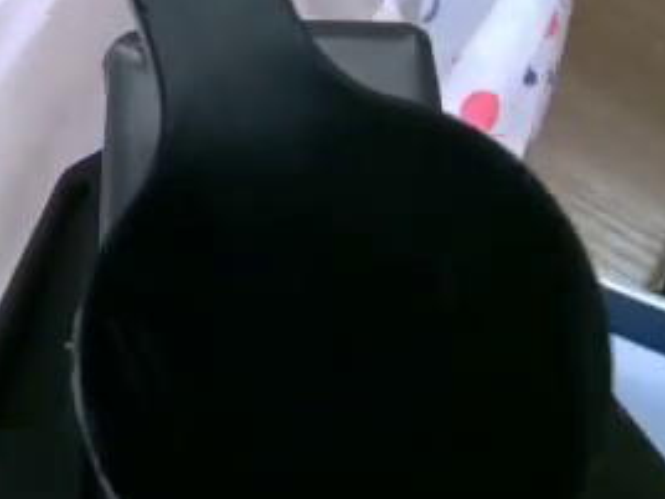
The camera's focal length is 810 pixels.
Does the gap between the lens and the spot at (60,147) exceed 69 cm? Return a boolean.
false
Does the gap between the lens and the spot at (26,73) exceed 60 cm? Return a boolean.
false
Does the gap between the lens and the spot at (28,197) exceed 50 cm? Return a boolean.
false
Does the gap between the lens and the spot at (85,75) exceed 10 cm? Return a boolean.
true
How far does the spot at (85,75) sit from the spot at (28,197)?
It's about 5.2 cm.
